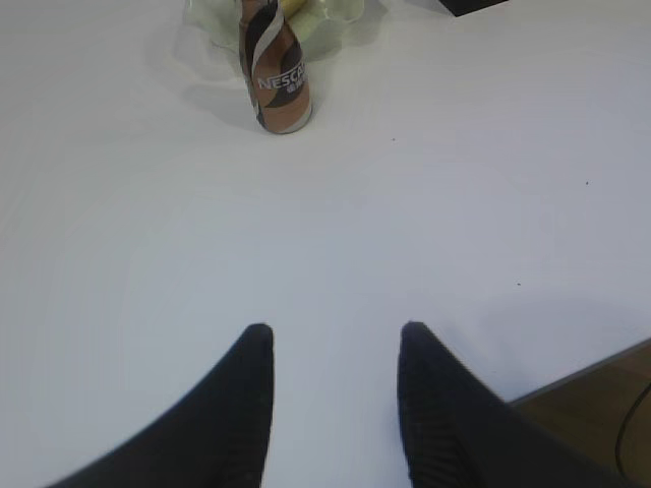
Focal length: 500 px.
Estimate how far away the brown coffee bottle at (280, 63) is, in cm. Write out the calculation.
True size ≈ 5.4 cm
Endpoints: (244, 70), (303, 59)
Size in the image = √((303 - 244)² + (70 - 59)²) = 60 px
Distance = focal length · true size / size in the image = 500 · 5.4 / 60 = 45.0 cm
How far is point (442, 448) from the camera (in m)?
0.083
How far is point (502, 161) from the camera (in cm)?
43.9
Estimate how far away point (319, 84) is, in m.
0.539
